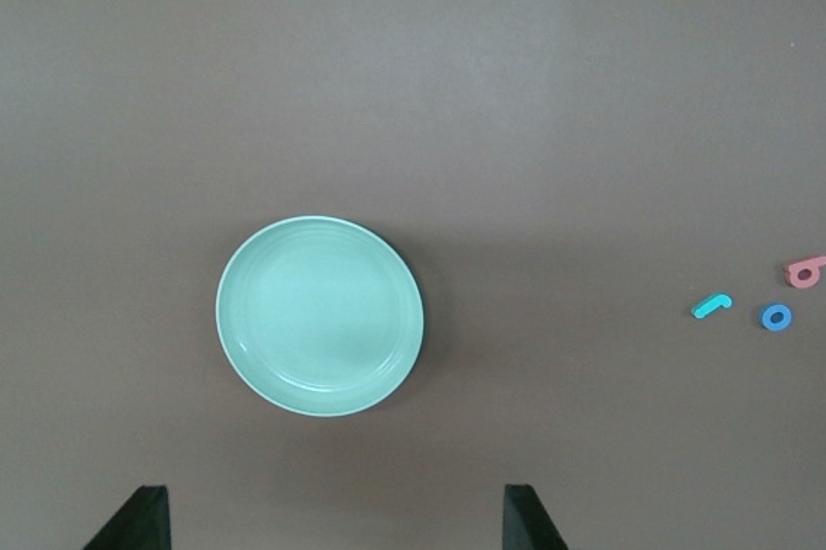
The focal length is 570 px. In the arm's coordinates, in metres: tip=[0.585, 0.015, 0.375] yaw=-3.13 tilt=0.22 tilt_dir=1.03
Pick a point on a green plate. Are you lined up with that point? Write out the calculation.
Green plate: pixel (320, 314)
Spot straight below the gripper: (409, 238)
Offset right in the picture ≈ -0.086 m
Offset up in the picture ≈ -0.073 m
Picture right, in the arm's axes = (cos(yaw), sin(yaw)) = (cos(-3.13), sin(-3.13)) = (-1.000, -0.012)
Picture up, in the arm's axes = (-sin(yaw), cos(yaw)) = (0.012, -1.000)
Move = offset right × picture right + offset up × picture up = -0.086 × (-1.000, -0.012) + (-0.073) × (0.012, -1.000) = (0.085, 0.074) m
New position = tip + move = (0.585, 0.015) + (0.085, 0.074) = (0.670, 0.089) m
Length of the move = √(0.085² + 0.074²) = 0.113 m
Lined up (within 0.02 m)? 0.113 ≥ 0.02, so no
